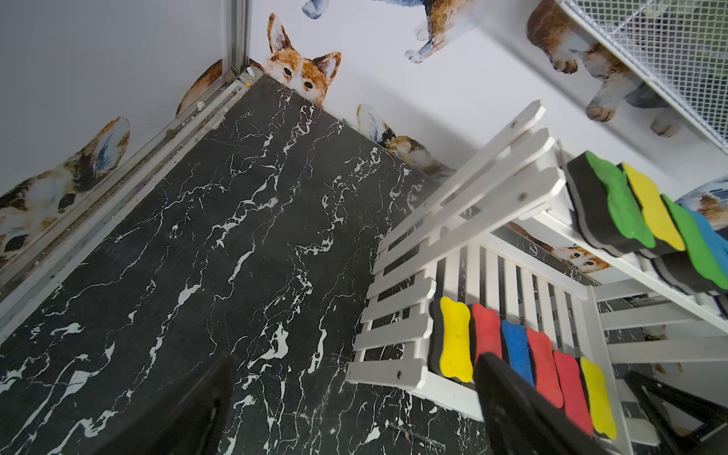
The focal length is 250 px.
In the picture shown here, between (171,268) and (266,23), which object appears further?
(266,23)

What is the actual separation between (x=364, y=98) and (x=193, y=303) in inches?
17.51

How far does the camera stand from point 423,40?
16.31 inches

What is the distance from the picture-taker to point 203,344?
0.961ft

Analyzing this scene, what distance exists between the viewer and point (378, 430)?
0.327 metres

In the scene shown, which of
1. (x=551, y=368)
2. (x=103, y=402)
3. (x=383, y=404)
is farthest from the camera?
(x=383, y=404)

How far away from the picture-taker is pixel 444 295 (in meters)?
0.285

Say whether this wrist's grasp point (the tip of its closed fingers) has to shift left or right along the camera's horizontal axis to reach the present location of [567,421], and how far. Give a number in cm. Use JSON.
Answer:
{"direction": "right", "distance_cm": 5.0}

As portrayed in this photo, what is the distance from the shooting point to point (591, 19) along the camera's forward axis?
0.808 ft

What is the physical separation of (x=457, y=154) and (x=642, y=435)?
463mm

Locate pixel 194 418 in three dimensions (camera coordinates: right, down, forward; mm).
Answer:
(-50, 57, 78)

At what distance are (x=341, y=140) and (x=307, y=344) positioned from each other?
36.0 centimetres

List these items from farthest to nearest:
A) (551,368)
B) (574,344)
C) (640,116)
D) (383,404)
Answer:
(640,116)
(574,344)
(383,404)
(551,368)

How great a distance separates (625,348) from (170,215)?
25.45 inches

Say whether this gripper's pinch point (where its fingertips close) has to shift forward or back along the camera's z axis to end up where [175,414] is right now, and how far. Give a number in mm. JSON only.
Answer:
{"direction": "back", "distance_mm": 25}

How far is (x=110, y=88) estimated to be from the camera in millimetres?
308

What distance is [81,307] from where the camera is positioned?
26.5 centimetres

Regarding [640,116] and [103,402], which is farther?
[640,116]

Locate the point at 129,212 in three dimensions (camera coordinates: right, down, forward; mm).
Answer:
(-287, -12, 322)

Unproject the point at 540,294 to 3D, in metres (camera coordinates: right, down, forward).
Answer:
(0.264, 0.096, 0.363)

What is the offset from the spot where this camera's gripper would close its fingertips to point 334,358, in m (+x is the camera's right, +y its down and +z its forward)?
(-0.028, 0.121, 0.247)

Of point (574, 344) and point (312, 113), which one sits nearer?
point (574, 344)

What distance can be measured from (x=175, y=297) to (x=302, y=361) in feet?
0.553

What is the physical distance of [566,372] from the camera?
29.3cm

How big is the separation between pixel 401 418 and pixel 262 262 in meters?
0.275

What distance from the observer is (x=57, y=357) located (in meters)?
0.244

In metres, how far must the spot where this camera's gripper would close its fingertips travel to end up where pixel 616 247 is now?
0.207
